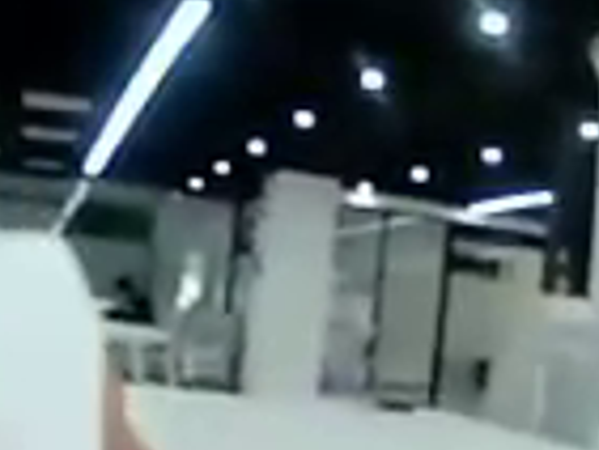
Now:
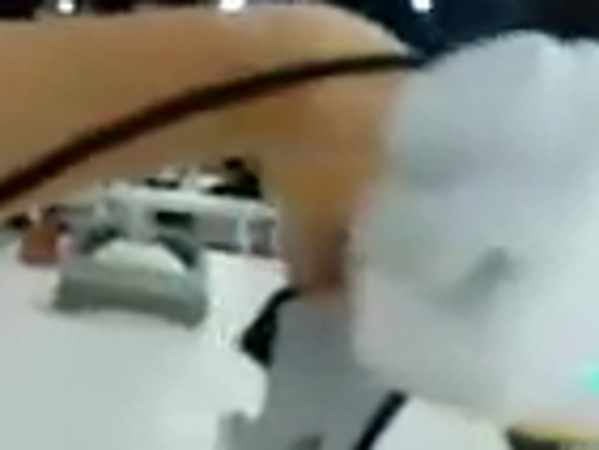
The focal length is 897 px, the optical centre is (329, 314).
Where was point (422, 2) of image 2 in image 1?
[305, 118]
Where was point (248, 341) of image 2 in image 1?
moved
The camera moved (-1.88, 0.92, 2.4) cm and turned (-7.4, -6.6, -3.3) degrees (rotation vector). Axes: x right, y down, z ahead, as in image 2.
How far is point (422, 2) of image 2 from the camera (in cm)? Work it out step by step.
Match in image 1: (305, 118)
Lens distortion: too large to triangulate
Depth ≈ 502.9 cm
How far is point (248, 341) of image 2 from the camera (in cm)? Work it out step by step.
Match in image 1: it moved, so can't triangulate
Depth ≈ 23.7 cm
